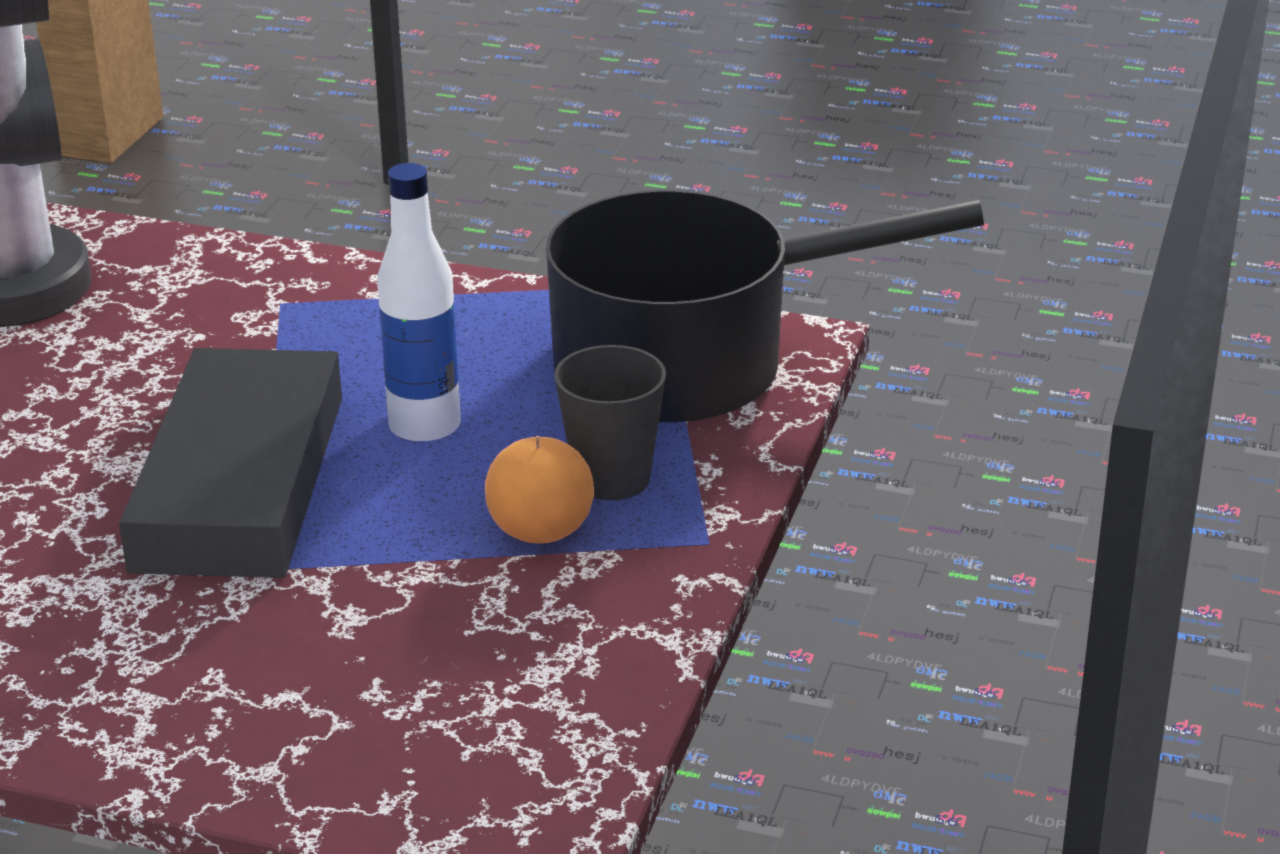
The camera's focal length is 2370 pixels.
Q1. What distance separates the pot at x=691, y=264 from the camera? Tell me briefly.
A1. Looks like 2.10 meters.

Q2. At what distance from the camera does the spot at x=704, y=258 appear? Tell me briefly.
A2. About 2.09 meters from the camera.

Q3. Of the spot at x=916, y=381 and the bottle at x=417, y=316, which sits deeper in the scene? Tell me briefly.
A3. The spot at x=916, y=381.

